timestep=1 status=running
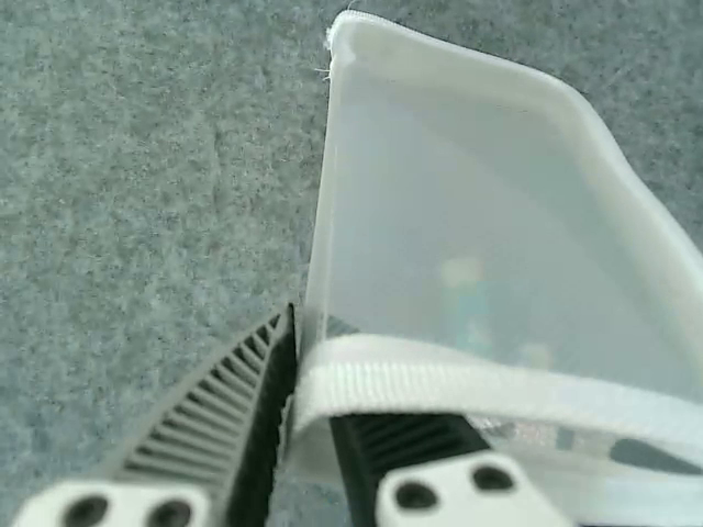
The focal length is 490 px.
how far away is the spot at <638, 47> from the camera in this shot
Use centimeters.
approximately 27.6 cm
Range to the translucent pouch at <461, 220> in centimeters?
approximately 19.1 cm
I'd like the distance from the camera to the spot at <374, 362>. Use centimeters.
approximately 7.7 cm
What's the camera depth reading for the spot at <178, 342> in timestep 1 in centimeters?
approximately 23.6 cm
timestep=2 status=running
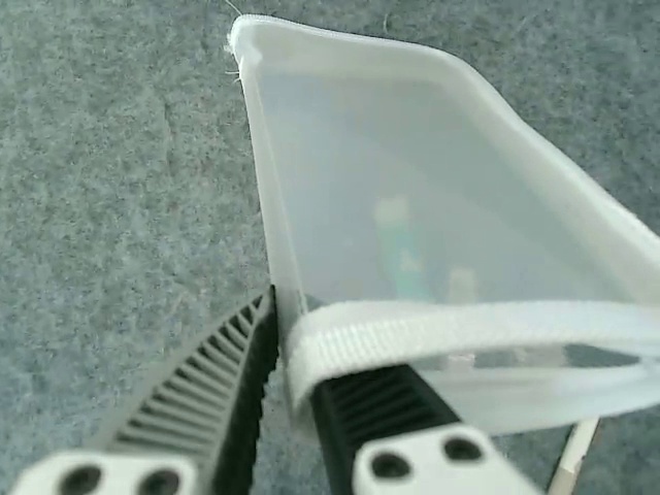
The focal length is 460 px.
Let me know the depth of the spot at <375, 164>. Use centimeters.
approximately 19.8 cm
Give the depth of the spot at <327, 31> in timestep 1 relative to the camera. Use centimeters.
approximately 25.2 cm
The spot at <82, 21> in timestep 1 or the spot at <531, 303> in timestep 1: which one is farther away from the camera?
the spot at <82, 21> in timestep 1
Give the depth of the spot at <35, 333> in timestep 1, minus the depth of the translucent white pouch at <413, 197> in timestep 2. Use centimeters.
3.0 cm
